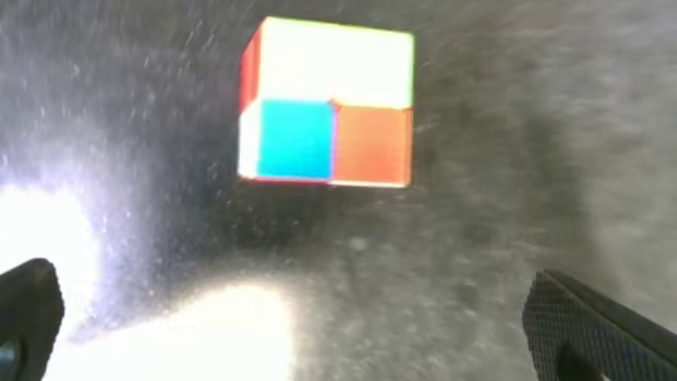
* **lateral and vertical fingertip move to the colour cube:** Right 0.009 meters; up 0.005 meters.
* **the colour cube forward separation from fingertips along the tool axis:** 0.066 meters.
